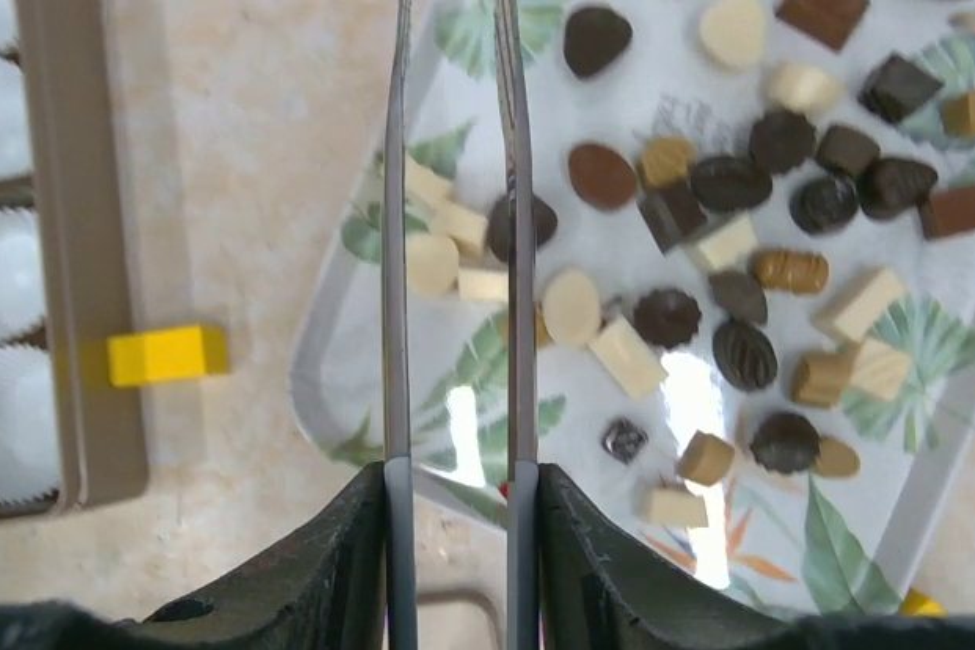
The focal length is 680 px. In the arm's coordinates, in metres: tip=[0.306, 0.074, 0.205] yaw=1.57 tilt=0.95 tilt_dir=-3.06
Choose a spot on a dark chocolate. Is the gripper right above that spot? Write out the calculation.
Dark chocolate: at (785, 440)
Where the gripper would land: (516, 450)
Gap right in the picture ≈ 0.121 m
Gap up in the picture ≈ 0.006 m
Picture right, in the arm's axes = (cos(yaw), sin(yaw)) = (cos(1.57), sin(1.57)) = (0.001, 1.000)
Picture up, in the arm's axes = (-sin(yaw), cos(yaw)) = (-1.000, 0.001)
Move = gap right * picture right + gap up * picture up = 0.121 * (0.001, 1.000) + 0.006 * (-1.000, 0.001) = (-0.006, 0.121) m
Goal = tip + move = (0.306, 0.074) + (-0.006, 0.121) = (0.300, 0.195) m
Distance to move = sqrt((-0.006)^2 + 0.121^2) = 0.121 m
Lined up (within 0.02 m)? 0.121 >= 0.02, so no
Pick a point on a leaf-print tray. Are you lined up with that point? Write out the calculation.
Leaf-print tray: at (809, 545)
Where the gripper would land: (516, 450)
Gap right in the picture ≈ 0.140 m
Gap up in the picture ≈ -0.045 m
Picture right, in the arm's axes = (cos(yaw), sin(yaw)) = (cos(1.57), sin(1.57)) = (0.001, 1.000)
Picture up, in the arm's axes = (-sin(yaw), cos(yaw)) = (-1.000, 0.001)
Move = gap right * picture right + gap up * picture up = 0.140 * (0.001, 1.000) + (-0.045) * (-1.000, 0.001) = (0.045, 0.140) m
Goal = tip + move = (0.306, 0.074) + (0.045, 0.140) = (0.351, 0.214) m
Distance to move = sqrt(0.045^2 + 0.140^2) = 0.147 m
Lined up (within 0.02 m)? 0.147 >= 0.02, so no
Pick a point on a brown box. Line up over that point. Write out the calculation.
Brown box: at (69, 189)
Where the gripper would land: (516, 450)
Gap right in the picture ≈ -0.214 m
Gap up in the picture ≈ 0.126 m
Picture right, in the arm's axes = (cos(yaw), sin(yaw)) = (cos(1.57), sin(1.57)) = (0.001, 1.000)
Picture up, in the arm's axes = (-sin(yaw), cos(yaw)) = (-1.000, 0.001)
Move = gap right * picture right + gap up * picture up = -0.214 * (0.001, 1.000) + 0.126 * (-1.000, 0.001) = (-0.126, -0.214) m
Goal = tip + move = (0.306, 0.074) + (-0.126, -0.214) = (0.180, -0.140) m
Distance to move = sqrt((-0.126)^2 + (-0.214)^2) = 0.248 m
Lined up already (within 0.02 m)? 0.248 >= 0.02, so no
